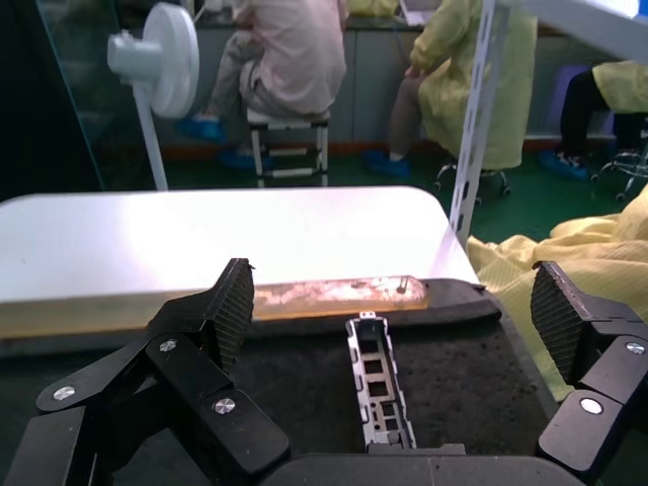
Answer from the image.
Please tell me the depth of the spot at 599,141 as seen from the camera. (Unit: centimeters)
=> 261.6cm
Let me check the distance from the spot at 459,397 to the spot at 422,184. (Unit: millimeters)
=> 2079mm
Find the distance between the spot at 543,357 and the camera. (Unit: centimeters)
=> 44.1cm
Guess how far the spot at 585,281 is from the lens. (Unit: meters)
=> 0.445m
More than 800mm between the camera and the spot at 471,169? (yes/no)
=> no
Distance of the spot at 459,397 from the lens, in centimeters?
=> 33.1cm
